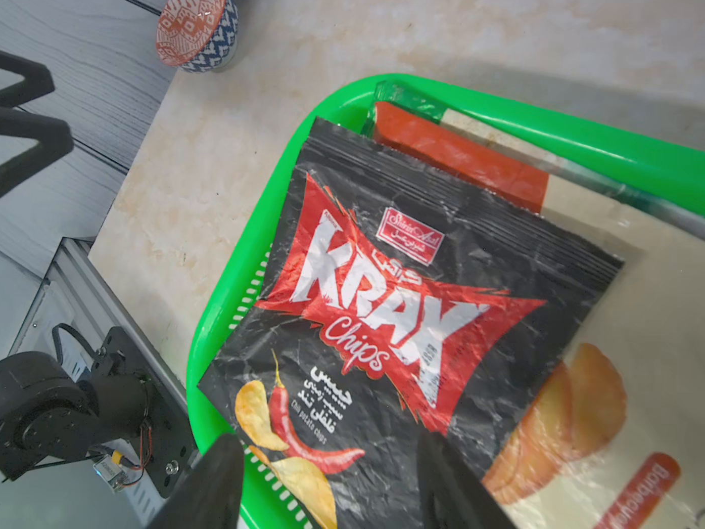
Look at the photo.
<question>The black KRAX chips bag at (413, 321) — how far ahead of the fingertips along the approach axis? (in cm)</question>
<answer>Around 7.8 centimetres to go.</answer>
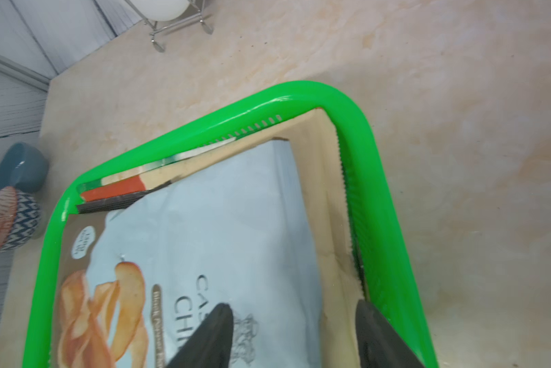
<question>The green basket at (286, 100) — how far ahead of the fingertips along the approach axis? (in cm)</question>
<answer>Around 12.8 centimetres to go.</answer>
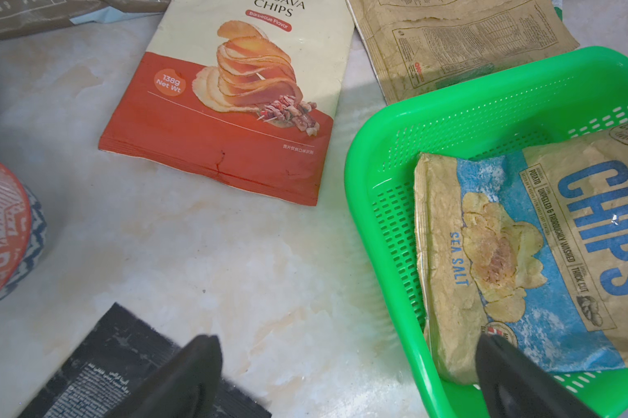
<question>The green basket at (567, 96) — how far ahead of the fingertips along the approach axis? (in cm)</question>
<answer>Around 27.9 centimetres to go.</answer>
